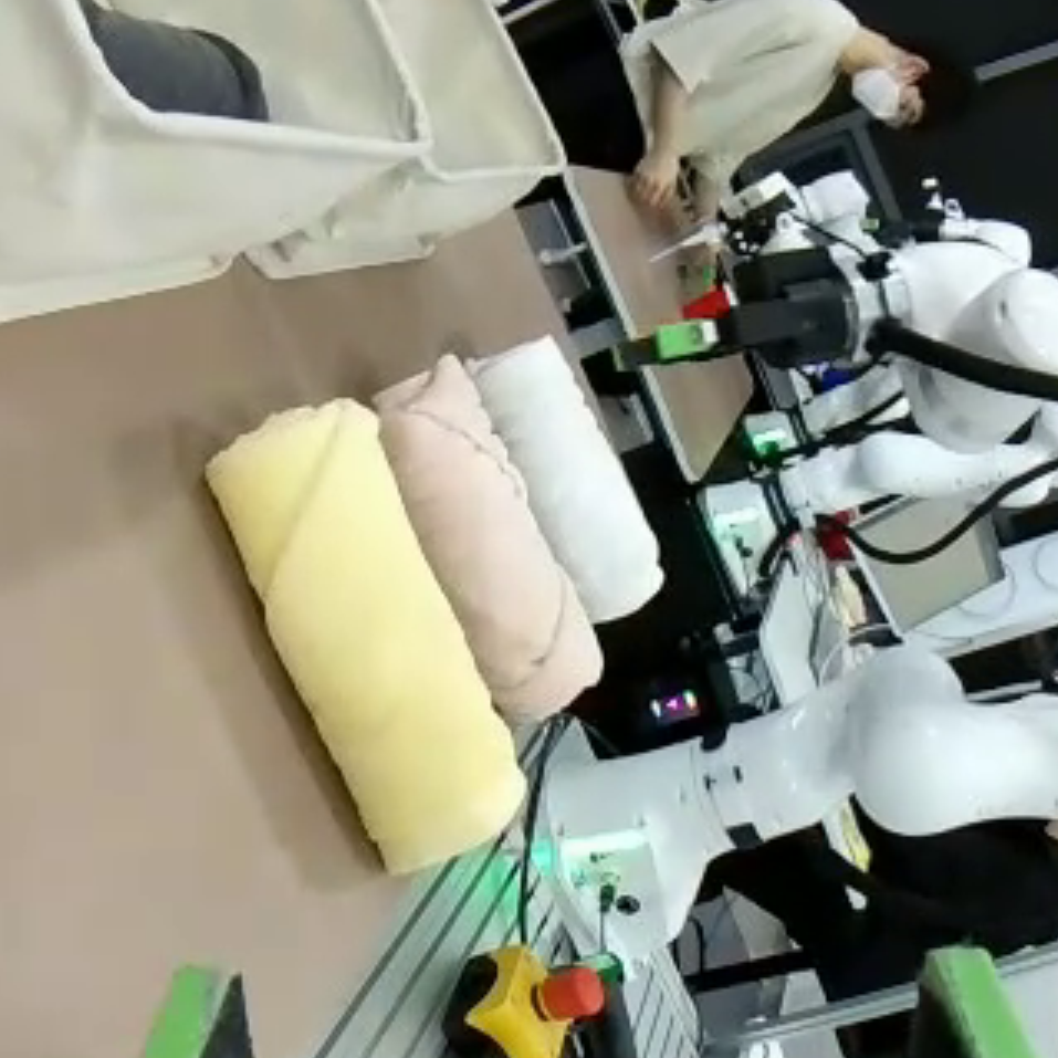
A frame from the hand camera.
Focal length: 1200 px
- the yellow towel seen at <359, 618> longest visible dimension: 21.0 centimeters
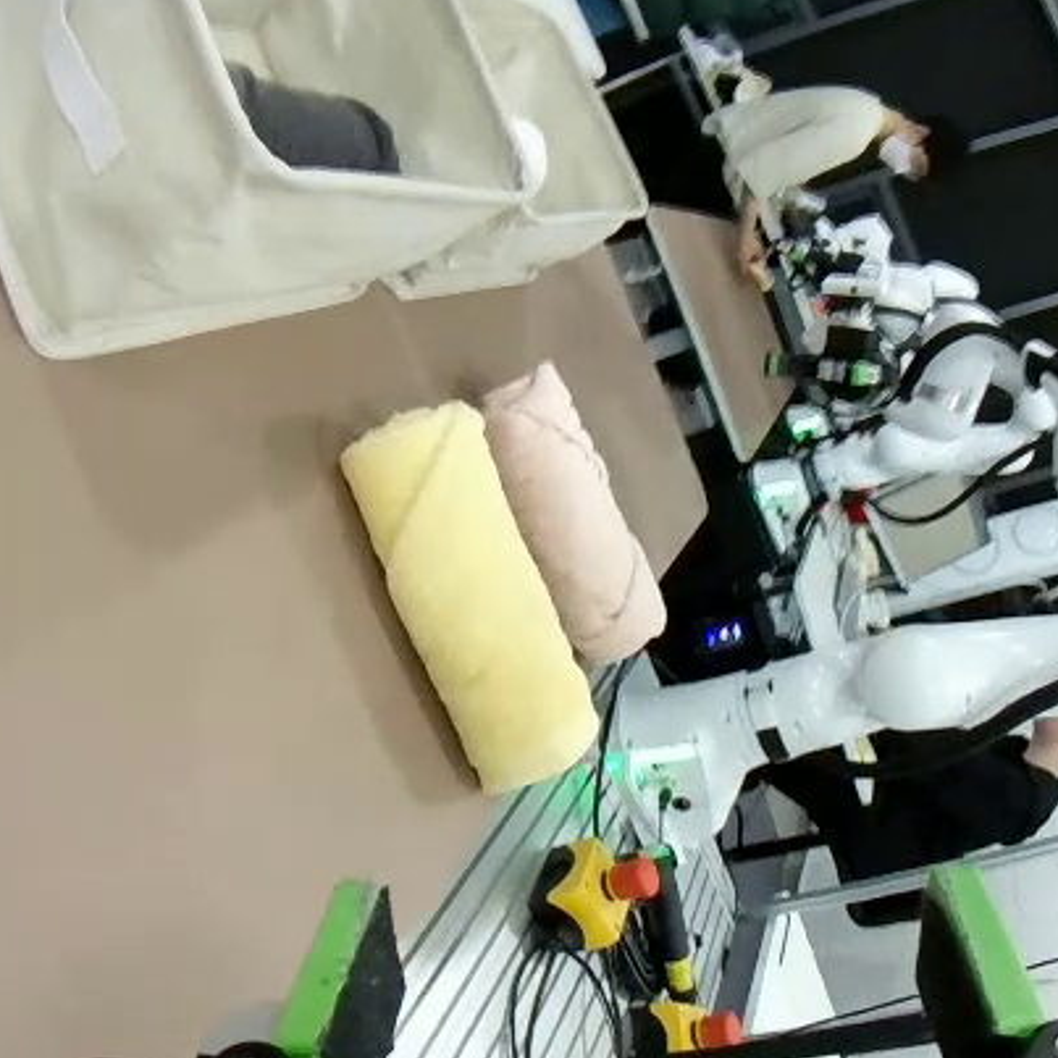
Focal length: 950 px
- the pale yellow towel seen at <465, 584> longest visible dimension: 21.0 centimeters
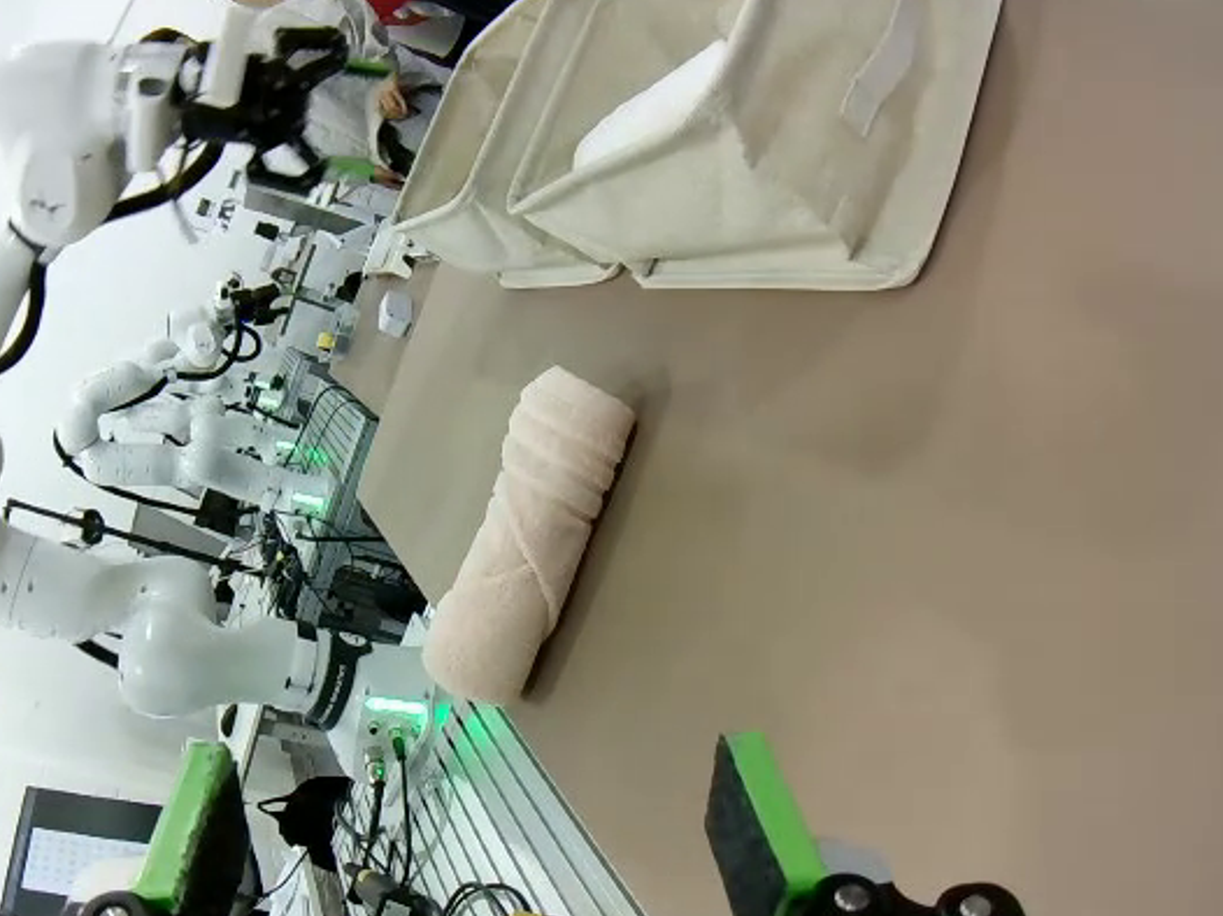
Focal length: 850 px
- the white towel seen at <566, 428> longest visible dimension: 21.3 centimeters
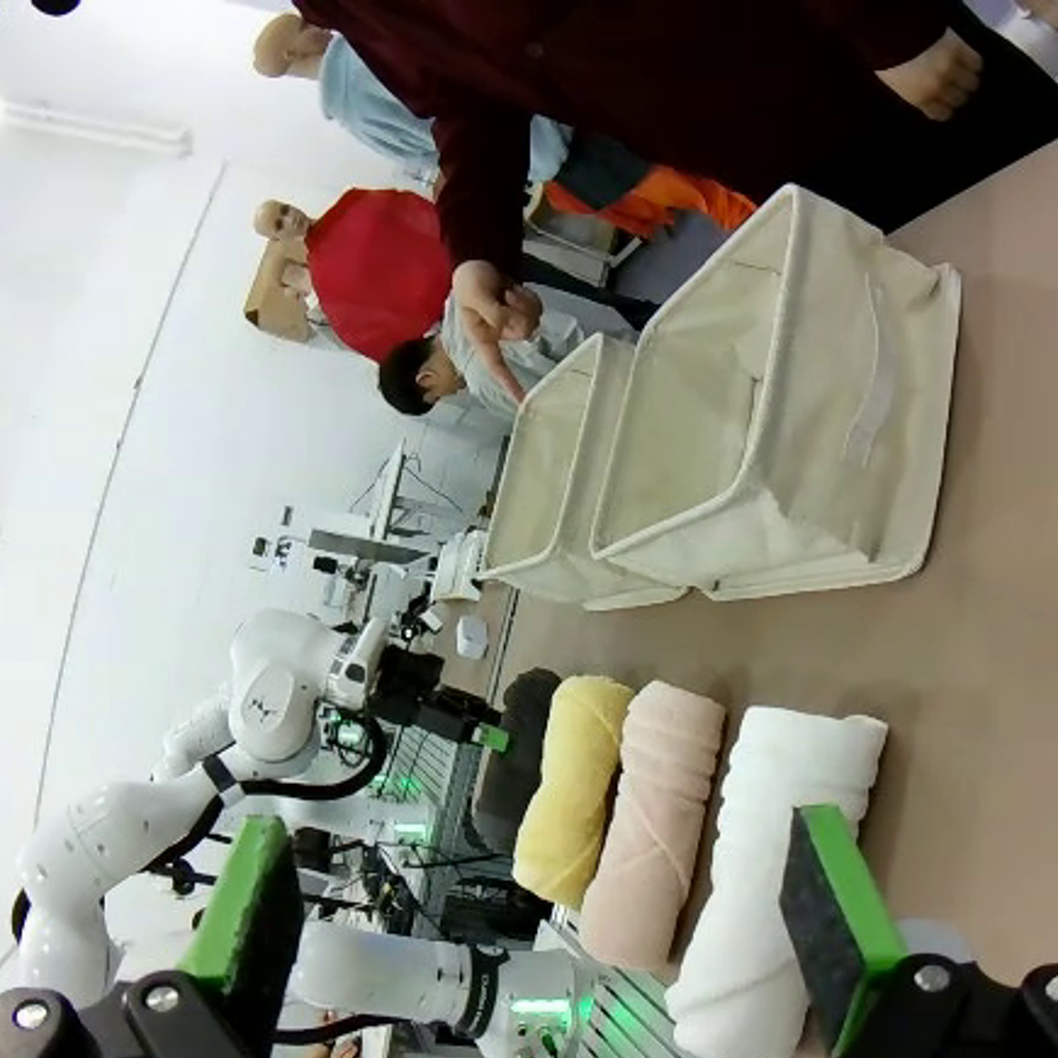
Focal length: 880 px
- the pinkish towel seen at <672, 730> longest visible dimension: 21.4 centimeters
